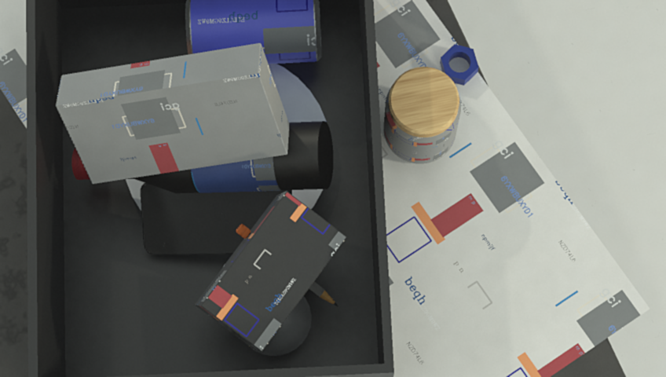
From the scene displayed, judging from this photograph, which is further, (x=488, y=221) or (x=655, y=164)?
(x=655, y=164)

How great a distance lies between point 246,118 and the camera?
5.248ft

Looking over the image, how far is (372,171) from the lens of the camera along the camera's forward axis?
1.637 meters

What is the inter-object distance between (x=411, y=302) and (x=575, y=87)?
84.1cm

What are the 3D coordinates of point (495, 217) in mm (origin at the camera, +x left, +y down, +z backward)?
(-151, 27, -1766)

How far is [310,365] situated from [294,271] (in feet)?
0.521

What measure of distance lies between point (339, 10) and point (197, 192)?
249 mm

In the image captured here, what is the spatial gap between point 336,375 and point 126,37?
1.435 feet

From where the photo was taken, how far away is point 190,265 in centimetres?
175.2

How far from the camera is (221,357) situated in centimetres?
173.0

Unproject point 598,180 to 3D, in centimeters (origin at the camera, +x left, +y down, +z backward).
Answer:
(-34.7, -1.1, -248.0)

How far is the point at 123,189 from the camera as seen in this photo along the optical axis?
177.1cm

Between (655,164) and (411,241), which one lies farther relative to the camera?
(655,164)

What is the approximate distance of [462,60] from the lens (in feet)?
5.923

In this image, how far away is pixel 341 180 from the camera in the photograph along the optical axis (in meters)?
1.773

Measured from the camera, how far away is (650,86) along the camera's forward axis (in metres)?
2.513

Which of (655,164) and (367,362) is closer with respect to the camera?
(367,362)
